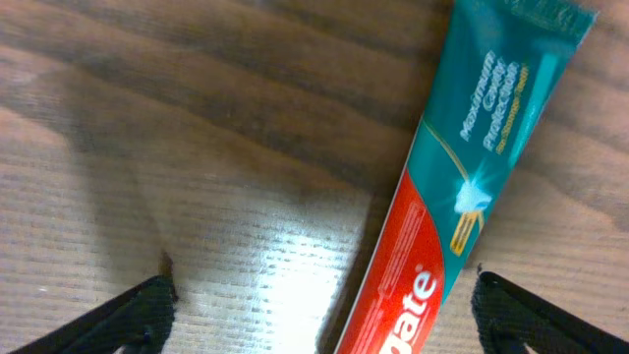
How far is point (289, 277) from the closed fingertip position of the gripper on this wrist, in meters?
0.009

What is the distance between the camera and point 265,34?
76mm

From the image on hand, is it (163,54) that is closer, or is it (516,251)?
(163,54)

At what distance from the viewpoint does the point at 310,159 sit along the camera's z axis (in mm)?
88

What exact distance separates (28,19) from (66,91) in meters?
0.016

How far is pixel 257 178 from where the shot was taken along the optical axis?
0.289 feet

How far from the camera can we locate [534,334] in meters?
0.069

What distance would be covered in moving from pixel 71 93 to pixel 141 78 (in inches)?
0.69

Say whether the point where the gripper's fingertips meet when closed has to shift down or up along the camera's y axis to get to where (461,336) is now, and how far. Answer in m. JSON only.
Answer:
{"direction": "down", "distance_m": 0.024}

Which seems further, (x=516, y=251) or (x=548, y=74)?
(x=516, y=251)

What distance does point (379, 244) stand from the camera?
0.094m

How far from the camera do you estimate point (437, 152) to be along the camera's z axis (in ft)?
0.267

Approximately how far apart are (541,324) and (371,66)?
70mm

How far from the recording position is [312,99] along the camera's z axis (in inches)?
3.23

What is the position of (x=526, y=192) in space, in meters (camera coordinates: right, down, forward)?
(0.064, 0.004, 0.097)

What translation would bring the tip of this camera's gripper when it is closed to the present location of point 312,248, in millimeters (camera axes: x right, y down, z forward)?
(-1, -12, 2)

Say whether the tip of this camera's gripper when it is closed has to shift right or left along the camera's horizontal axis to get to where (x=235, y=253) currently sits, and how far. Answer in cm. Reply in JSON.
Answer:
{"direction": "left", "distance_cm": 2.4}

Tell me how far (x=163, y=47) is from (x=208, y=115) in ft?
0.061

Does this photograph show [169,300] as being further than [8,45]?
Yes

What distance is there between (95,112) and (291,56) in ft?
0.167

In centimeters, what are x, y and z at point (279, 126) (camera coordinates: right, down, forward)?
(-1.0, -1.3, 8.4)

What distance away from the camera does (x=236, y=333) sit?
0.105 metres

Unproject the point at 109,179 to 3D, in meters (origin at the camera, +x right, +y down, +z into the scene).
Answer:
(-0.056, 0.000, 0.085)

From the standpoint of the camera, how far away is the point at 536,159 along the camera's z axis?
94 mm

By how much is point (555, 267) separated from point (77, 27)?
0.156 meters
